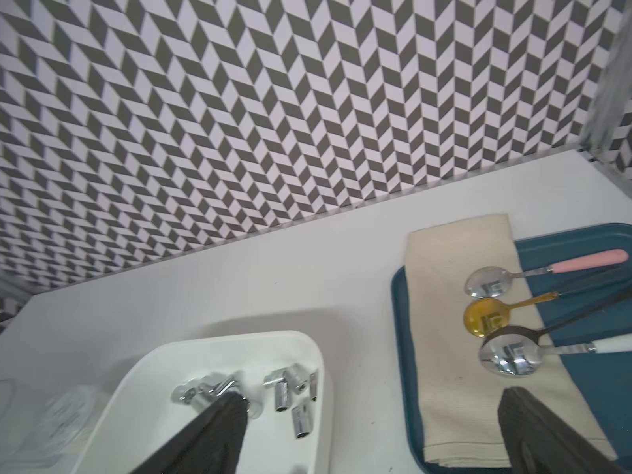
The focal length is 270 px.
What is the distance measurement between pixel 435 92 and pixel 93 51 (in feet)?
1.530

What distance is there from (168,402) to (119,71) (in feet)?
1.340

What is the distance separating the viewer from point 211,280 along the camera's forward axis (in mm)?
482

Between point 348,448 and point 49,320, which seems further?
point 49,320

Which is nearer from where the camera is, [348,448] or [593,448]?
[593,448]

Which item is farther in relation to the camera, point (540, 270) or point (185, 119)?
point (185, 119)

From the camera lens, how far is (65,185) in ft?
1.705

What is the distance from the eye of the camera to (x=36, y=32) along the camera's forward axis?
0.375 meters

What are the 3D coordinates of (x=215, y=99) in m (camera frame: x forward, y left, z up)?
(0.416, 0.144, 0.187)

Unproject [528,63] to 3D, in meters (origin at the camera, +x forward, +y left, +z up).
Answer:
(0.356, -0.309, 0.237)

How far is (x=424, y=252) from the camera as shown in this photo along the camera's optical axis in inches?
13.36

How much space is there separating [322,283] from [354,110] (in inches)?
10.03

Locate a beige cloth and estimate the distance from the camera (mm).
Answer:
(449, 328), 276 mm

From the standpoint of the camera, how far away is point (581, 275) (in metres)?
0.274

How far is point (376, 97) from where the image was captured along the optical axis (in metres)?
0.402

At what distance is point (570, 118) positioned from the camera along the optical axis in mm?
400

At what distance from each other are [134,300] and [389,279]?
45.4 cm

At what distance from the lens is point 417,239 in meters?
0.361
